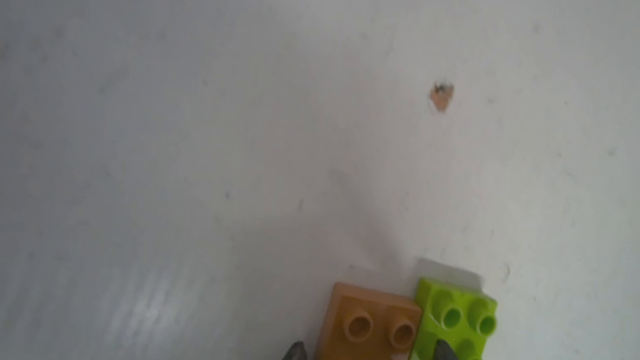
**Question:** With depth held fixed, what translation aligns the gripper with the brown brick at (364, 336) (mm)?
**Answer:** 4 millimetres to the right and 3 millimetres up.

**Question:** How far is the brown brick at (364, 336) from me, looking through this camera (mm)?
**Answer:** 94 millimetres.

